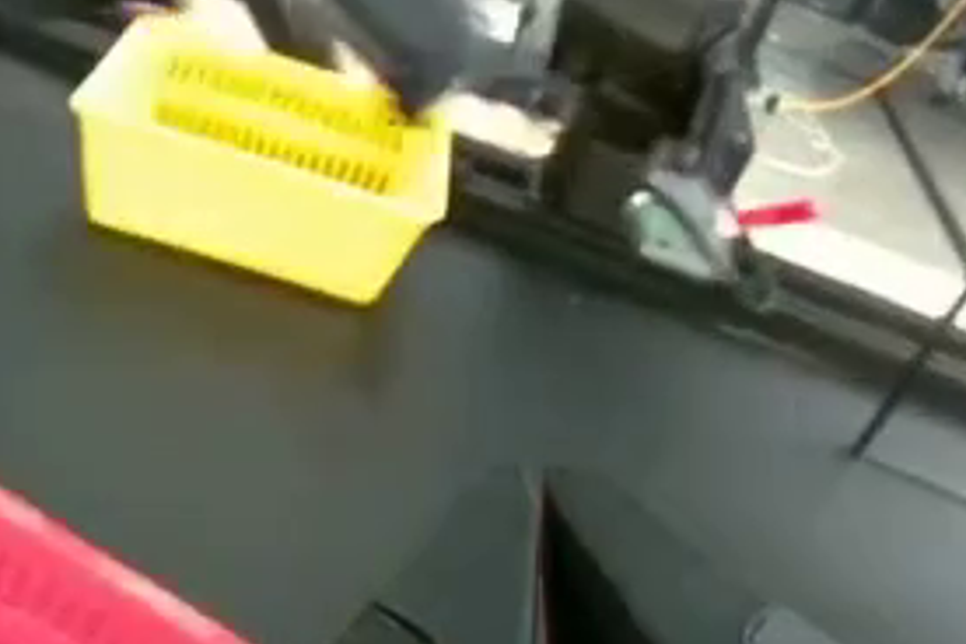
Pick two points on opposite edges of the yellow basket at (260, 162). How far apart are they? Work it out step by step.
Real span ~ 15.6 cm
Edges: (72, 98), (437, 220)
Span in the image = sqrt((437 - 72)**2 + (220 - 98)**2) = 385 px
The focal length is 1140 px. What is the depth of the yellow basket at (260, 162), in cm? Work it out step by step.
Distance = focal length * real span / span in the image = 1140 * 15.6 / 385 = 46.2 cm
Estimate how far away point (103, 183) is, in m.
0.479
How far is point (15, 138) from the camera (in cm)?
53.0
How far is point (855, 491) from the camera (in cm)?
51.7
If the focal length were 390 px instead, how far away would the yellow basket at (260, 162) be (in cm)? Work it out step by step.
Distance = focal length * real span / span in the image = 390 * 15.6 / 385 = 15.8 cm
